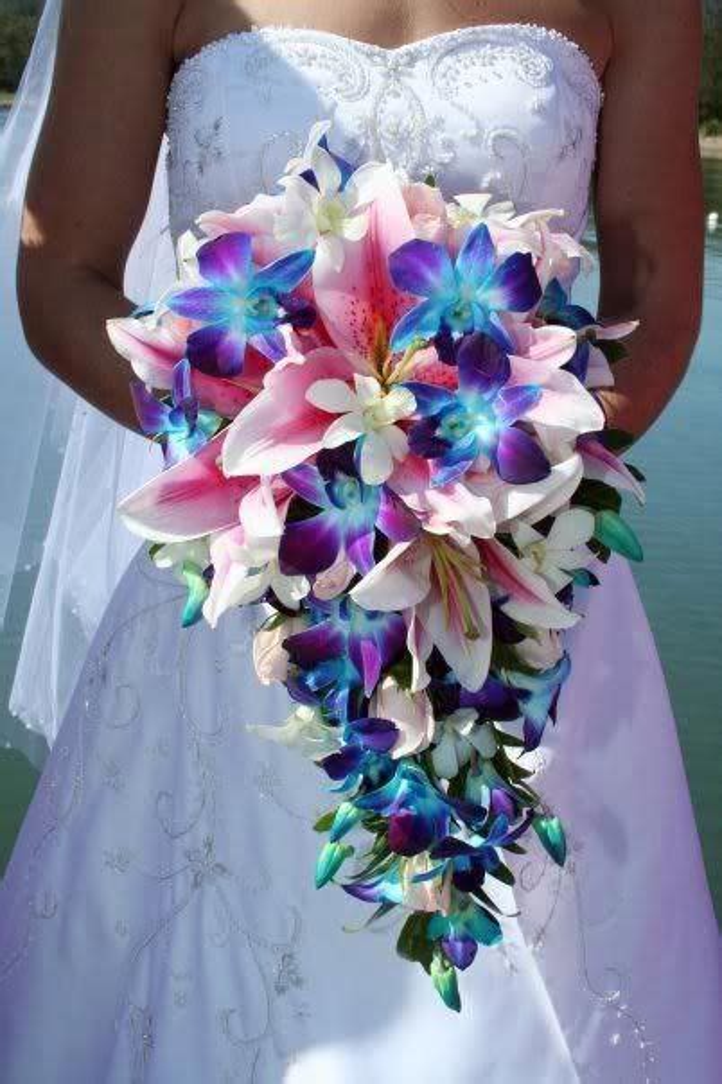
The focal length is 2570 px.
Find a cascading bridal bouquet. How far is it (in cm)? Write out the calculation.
Location: (390, 507)
Edges: (325, 126), (455, 1002)
Apparent size = √((455 - 325)² + (1002 - 126)²) = 886 px
True size ≈ 49.2 cm
Depth = focal length · true size / apparent size = 2570 · 49.2 / 886 = 142.7 cm
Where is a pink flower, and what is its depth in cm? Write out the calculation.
Location: (435, 603)
Edges: (394, 546), (487, 673)
Apparent size = √((487 - 394)² + (673 - 546)²) = 157 px
True size ≈ 8.7 cm
Depth = focal length · true size / apparent size = 2570 · 8.7 / 157 = 142.4 cm
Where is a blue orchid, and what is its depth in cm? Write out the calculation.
Location: (460, 289)
Edges: (397, 288), (537, 282)
Apparent size = √((537 - 397)² + (288 - 282)²) = 140 px
True size ≈ 7.6 cm
Depth = focal length · true size / apparent size = 2570 · 7.6 / 140 = 139.5 cm
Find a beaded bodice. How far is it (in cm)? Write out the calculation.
Location: (387, 113)
Edges: (171, 117), (598, 110)
Apparent size = √((598 - 171)² + (117 - 110)²) = 427 px
True size ≈ 30.6 cm
Depth = focal length · true size / apparent size = 2570 · 30.6 / 427 = 184.2 cm
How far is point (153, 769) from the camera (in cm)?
194.5
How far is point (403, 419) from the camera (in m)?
1.391
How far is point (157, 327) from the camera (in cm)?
147.8
